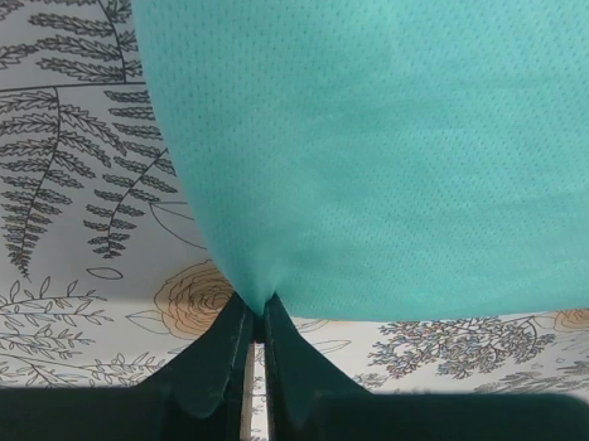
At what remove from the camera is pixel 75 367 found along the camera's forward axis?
15.6 cm

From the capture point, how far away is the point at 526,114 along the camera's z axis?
99mm

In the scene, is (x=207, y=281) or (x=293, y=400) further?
(x=207, y=281)

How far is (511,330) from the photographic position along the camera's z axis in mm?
195

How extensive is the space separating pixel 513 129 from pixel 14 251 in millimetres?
116

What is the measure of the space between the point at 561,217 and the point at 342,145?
2.42 inches

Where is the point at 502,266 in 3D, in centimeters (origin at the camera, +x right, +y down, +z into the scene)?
(5.7, 1.3, 13.8)

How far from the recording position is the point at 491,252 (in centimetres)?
13.3

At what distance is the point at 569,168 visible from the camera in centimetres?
11.2

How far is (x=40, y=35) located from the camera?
0.275 feet

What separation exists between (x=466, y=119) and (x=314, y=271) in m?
0.056

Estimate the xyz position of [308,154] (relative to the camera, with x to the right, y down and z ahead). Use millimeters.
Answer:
(3, -14, 103)

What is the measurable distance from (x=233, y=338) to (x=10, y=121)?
0.062 meters

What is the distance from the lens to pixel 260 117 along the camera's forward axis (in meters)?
0.092

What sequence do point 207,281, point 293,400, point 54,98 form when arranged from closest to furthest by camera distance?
point 293,400
point 54,98
point 207,281

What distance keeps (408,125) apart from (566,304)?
0.320 feet

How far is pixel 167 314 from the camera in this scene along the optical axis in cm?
14.6

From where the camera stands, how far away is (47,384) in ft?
0.528

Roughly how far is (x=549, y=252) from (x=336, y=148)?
72 millimetres

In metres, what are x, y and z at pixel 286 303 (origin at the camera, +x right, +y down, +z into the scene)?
(-0.002, 0.024, 0.145)

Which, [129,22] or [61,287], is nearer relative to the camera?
[129,22]

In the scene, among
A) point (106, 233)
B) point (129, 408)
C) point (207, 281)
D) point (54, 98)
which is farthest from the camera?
point (207, 281)
